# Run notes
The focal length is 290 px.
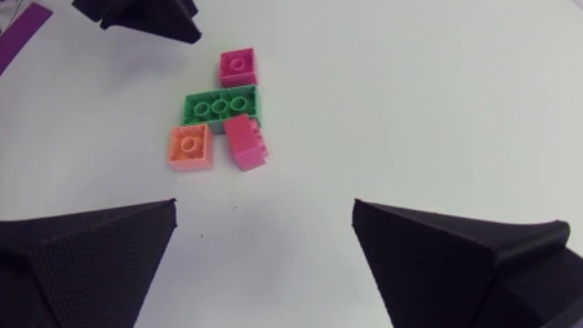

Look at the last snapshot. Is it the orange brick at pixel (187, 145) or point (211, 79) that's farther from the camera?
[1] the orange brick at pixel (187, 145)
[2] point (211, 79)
2
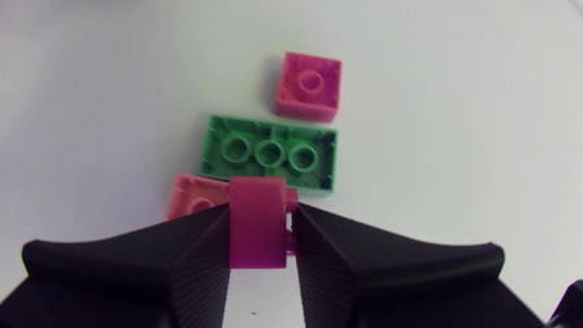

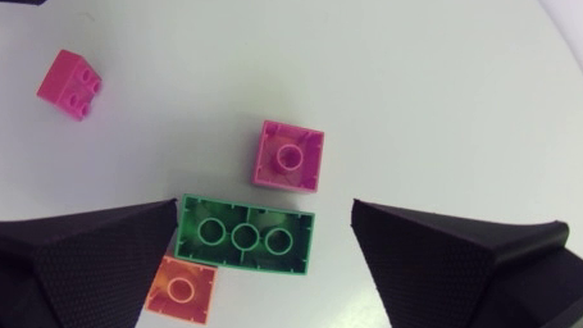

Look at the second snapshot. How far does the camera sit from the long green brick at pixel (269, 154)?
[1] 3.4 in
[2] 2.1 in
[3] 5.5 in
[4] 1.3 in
3
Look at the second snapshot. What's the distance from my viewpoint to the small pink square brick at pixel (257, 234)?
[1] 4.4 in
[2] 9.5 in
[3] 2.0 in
1
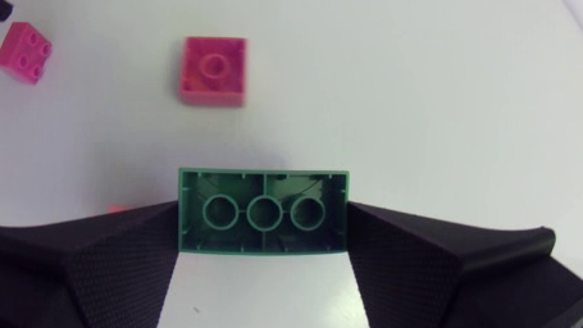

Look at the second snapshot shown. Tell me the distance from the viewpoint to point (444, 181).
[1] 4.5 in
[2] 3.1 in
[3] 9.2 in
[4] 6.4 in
4
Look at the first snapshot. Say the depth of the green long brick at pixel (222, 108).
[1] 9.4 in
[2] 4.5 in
1
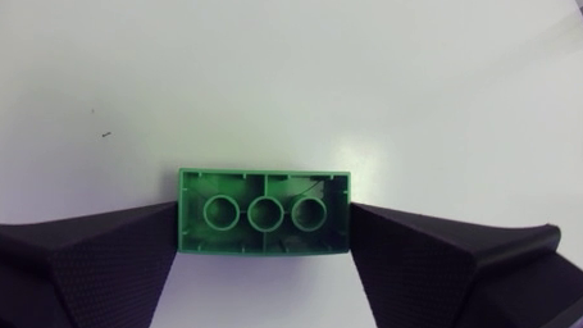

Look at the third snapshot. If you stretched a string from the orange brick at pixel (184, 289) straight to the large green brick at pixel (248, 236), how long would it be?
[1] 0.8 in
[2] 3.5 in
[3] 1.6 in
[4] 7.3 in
3
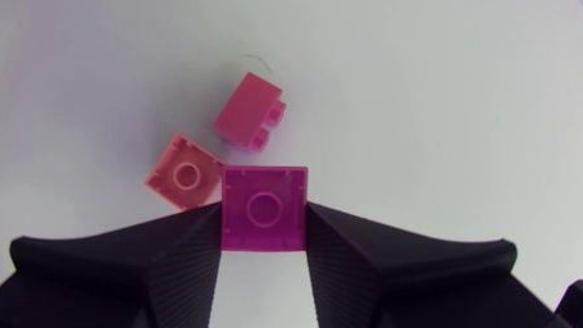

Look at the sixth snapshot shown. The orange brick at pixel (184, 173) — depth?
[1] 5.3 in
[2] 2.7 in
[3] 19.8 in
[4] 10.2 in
1
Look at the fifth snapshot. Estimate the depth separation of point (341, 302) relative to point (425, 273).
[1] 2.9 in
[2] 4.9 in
1
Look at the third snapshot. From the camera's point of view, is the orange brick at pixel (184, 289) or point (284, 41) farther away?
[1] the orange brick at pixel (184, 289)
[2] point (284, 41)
2
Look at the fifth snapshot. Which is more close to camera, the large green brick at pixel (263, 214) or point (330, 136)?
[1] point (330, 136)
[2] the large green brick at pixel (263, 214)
2
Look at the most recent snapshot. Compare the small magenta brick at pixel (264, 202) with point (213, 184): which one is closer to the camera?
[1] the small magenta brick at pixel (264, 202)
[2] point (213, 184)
1
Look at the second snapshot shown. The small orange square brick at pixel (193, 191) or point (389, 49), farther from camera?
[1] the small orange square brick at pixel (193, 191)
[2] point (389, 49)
2
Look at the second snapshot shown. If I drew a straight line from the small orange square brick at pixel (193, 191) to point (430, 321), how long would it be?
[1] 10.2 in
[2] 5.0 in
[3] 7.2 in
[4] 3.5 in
2
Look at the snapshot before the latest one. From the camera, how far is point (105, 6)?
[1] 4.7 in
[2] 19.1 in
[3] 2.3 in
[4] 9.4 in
1
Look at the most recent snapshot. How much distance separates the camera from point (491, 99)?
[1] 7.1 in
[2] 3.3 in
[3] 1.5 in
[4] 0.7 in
1
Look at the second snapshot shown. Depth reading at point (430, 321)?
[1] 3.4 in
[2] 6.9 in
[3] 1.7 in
3
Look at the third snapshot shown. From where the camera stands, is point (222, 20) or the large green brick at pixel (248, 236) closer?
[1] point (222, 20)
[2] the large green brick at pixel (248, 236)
2
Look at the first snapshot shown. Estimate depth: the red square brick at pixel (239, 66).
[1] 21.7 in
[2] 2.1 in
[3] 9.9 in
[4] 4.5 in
3
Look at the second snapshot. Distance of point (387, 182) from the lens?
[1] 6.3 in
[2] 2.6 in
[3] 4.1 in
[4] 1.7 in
1
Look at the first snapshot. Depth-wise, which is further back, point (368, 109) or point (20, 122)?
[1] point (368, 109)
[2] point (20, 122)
2
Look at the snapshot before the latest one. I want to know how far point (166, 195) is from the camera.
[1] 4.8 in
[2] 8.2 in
1
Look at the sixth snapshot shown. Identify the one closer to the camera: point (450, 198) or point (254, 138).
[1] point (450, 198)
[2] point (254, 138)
2
